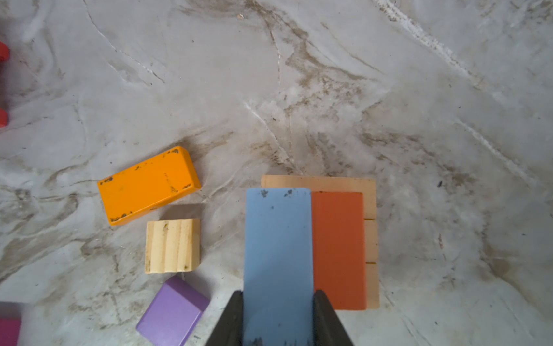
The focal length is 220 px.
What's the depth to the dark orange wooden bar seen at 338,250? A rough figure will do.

5 in

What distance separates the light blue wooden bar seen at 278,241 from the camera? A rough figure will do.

4 in

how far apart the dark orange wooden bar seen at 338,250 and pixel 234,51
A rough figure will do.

6 in

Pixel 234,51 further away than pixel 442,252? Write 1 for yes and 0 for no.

1

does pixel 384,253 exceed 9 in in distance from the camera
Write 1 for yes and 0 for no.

0

